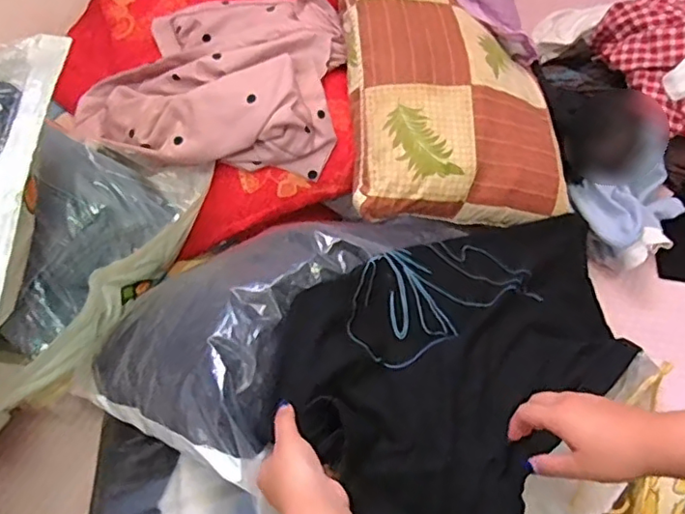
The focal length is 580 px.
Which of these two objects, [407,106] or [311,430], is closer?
[311,430]

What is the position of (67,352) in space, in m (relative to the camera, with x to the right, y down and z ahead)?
(-0.334, 0.115, 0.709)

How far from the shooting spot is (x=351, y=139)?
81.5cm

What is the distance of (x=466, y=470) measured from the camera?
570 mm

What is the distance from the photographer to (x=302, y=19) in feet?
2.83

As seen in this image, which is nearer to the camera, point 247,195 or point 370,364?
point 370,364

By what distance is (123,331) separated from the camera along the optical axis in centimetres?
67.6

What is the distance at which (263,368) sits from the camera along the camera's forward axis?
0.58 meters

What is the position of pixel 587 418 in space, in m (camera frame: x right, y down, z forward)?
(0.195, 0.129, 0.462)

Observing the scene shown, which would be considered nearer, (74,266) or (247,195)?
(74,266)

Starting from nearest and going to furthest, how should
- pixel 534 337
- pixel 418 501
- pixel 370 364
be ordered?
pixel 418 501 → pixel 370 364 → pixel 534 337

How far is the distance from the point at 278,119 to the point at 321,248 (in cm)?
21.3

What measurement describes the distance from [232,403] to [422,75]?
49.2 cm

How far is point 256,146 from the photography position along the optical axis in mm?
782

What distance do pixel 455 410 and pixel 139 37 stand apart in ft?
2.51

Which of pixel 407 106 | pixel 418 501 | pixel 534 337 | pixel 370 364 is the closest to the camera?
pixel 418 501

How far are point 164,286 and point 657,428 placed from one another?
542mm

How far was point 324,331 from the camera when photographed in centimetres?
61.4

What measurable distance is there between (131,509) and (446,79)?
25.49 inches

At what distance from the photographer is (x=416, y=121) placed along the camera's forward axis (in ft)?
2.44

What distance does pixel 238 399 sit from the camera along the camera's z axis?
1.815 feet

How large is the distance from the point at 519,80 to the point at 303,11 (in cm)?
34.3

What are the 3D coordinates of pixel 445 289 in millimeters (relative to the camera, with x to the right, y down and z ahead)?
(120, 37, 668)
